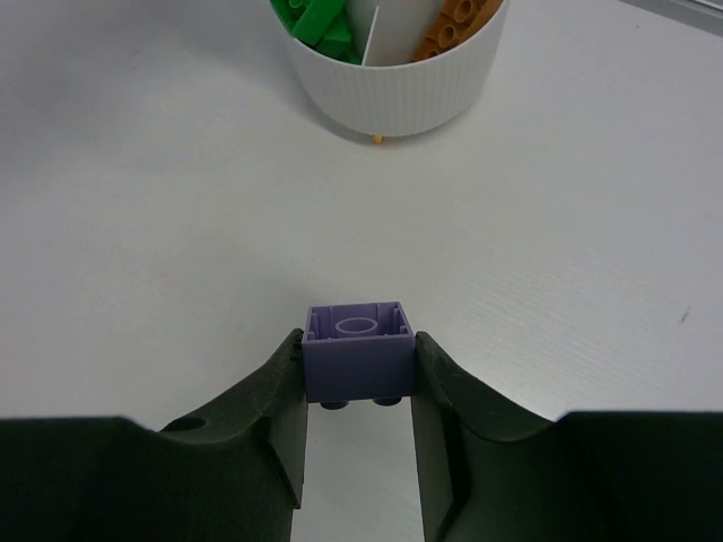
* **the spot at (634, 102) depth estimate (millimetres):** 324
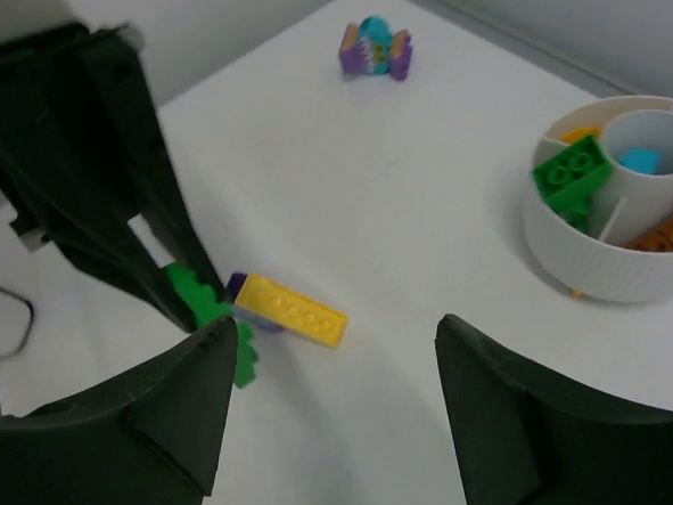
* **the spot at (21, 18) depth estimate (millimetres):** 174
